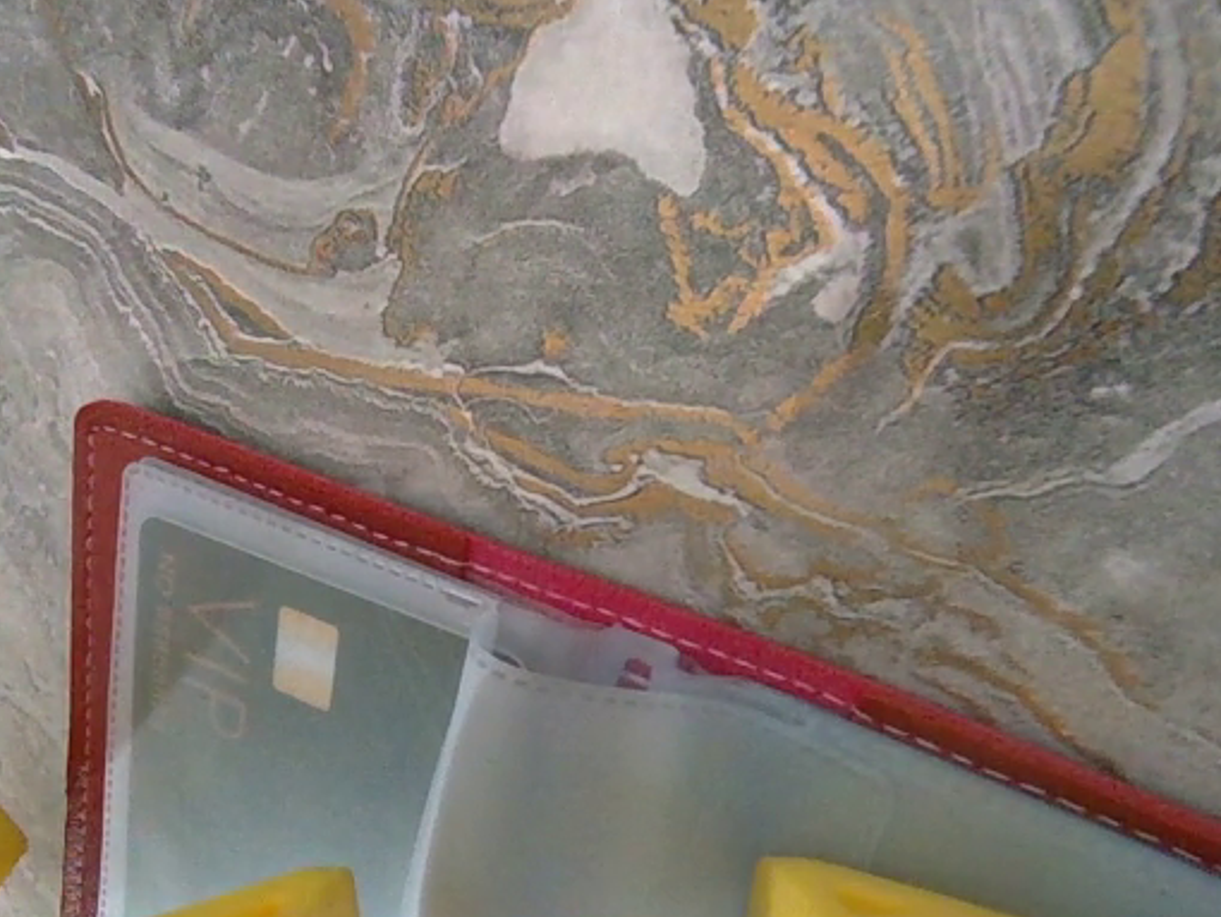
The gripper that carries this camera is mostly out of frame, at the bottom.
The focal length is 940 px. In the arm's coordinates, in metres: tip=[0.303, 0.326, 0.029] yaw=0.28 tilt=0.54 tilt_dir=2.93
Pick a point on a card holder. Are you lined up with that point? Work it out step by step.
Card holder: at (863, 695)
Where the gripper would land: (596, 865)
Error right in the image ~ 0.026 m
Error up in the image ~ 0.022 m
Image right, in the arm's axes = (cos(yaw), sin(yaw)) = (cos(0.28), sin(0.28)) = (0.961, 0.276)
Image up, in the arm's axes = (-sin(yaw), cos(yaw)) = (-0.276, 0.961)
Move = error right * image right + error up * image up = 0.026 * (0.961, 0.276) + 0.022 * (-0.276, 0.961) = (0.019, 0.028) m
Target = tip + move = (0.303, 0.326) + (0.019, 0.028) = (0.322, 0.354) m
Distance to move = sqrt(0.019**2 + 0.028**2) = 0.034 m
Lined up (within 0.02 m)? 0.034 >= 0.02, so no
